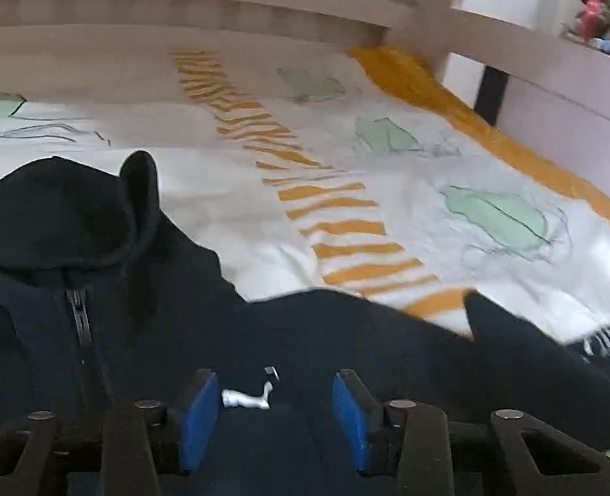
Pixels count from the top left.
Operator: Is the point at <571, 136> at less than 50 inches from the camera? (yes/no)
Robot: yes
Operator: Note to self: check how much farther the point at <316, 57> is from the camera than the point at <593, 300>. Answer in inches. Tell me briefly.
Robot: 22.8 inches.
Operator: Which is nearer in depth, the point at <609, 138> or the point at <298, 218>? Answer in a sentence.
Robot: The point at <298, 218> is closer to the camera.
